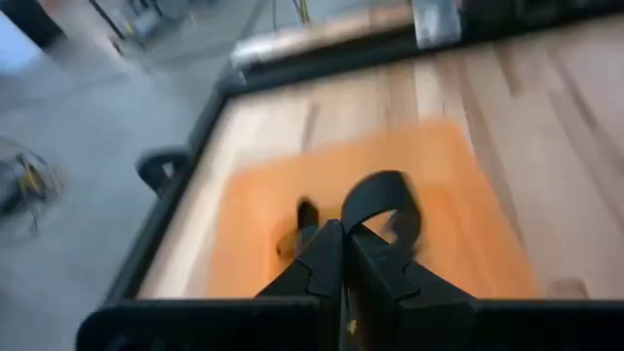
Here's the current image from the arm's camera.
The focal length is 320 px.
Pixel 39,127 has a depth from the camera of 3104 millimetres.
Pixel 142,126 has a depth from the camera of 2435 millimetres.
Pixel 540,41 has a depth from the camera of 339 millimetres.
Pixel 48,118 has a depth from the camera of 3175 millimetres.
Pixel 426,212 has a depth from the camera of 261 millimetres.
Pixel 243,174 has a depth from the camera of 274 millimetres.
